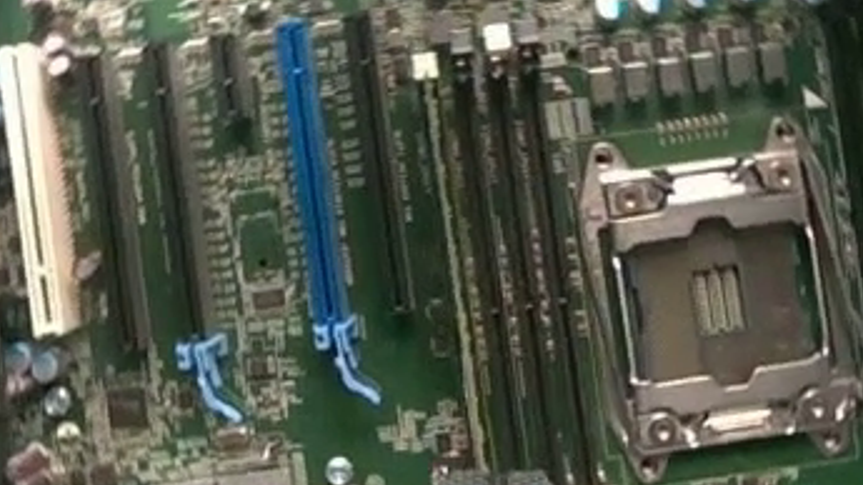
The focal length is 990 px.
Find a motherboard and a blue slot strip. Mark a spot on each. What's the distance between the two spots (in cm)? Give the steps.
Motherboard: at (579, 168), depth ≈ 30.2 cm
Blue slot strip: at (293, 48), depth ≈ 29.6 cm
Gap across the image ≈ 9.3 cm
Depth gap = 30.2 − 29.6 = 0.6 cm
Distance = √(gap across the image² + depth gap²) = √(9.3² + 0.6²) = 9.3 cm
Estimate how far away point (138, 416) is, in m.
0.301
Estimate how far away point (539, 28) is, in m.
0.303
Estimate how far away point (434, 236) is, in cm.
30.1
